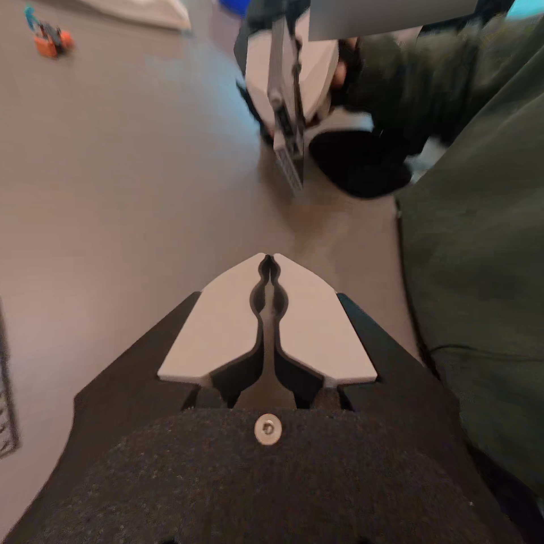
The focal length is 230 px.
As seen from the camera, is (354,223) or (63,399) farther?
(354,223)

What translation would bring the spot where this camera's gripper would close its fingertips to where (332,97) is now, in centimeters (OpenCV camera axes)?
(5.9, -15.6, 7.3)

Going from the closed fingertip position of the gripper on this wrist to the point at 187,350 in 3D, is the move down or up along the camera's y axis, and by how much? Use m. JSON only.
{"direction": "down", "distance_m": 0.033}

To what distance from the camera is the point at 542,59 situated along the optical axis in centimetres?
21.0

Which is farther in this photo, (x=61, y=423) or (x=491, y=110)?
(x=491, y=110)

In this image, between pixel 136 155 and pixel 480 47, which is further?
pixel 480 47

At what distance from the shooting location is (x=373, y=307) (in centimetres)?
23.7

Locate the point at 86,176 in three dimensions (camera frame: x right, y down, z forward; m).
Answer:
(-0.159, -0.082, 0.197)

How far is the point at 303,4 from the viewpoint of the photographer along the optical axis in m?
0.174

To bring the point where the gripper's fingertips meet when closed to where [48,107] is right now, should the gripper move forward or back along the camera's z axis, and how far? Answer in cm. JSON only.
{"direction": "forward", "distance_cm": 7.3}

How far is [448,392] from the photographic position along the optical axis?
7.90 inches

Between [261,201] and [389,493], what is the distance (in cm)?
24.6

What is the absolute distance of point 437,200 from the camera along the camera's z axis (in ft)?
0.815

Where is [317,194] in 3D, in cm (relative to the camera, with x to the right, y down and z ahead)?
(5.9, -10.0, 29.4)

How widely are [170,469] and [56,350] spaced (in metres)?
0.146

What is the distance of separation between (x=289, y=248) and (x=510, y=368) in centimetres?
19.8

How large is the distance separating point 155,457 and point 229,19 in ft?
2.333

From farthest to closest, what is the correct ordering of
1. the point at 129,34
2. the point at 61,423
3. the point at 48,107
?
the point at 129,34
the point at 48,107
the point at 61,423

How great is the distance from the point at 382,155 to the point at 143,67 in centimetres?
35.6

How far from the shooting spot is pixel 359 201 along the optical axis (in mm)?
317

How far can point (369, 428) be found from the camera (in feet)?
0.163

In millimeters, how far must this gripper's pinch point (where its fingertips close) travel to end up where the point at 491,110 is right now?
302

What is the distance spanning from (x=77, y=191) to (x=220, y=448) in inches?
9.05

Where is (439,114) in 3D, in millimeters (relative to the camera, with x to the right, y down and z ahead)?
(234, -220, 320)

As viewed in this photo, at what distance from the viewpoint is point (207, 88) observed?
1.058ft

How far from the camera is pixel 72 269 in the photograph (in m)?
0.160

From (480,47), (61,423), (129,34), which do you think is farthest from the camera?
(129,34)
